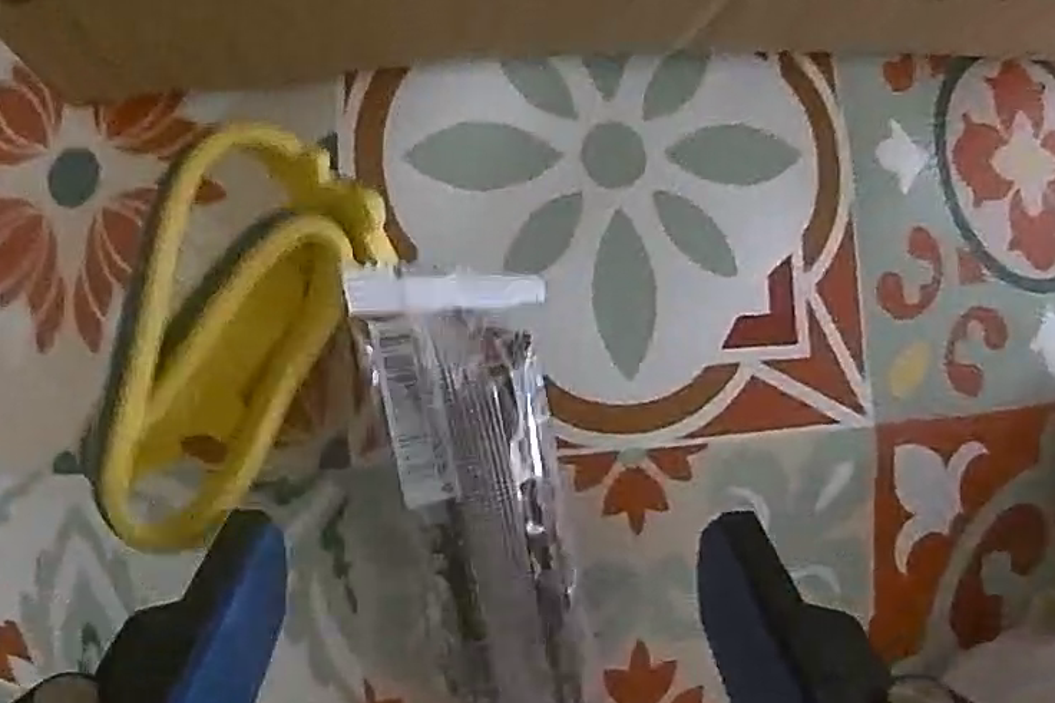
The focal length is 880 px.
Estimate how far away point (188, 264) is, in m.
0.136
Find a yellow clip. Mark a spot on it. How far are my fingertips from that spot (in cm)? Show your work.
Where the fingertips would meet: pixel (490, 535), depth ≈ 13.1 cm
Yellow clip: pixel (202, 382), depth ≈ 11.8 cm
Forward = object depth − fingertip depth = 11.8 − 13.1 = -1.3 cm
Right of the fingertips ≈ -4.0 cm
Down from the fingertips ≈ -2.4 cm
Distance = √(forward² + right² + down²) = √((-1.3)² + (-4.0)² + (-2.4)²) = 4.8 cm
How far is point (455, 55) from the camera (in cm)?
13.5
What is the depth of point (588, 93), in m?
0.147
